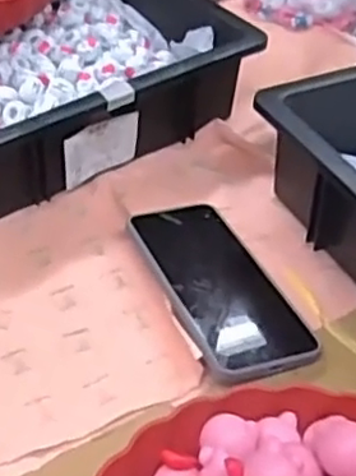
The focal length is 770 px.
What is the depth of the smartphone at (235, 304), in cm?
55.7
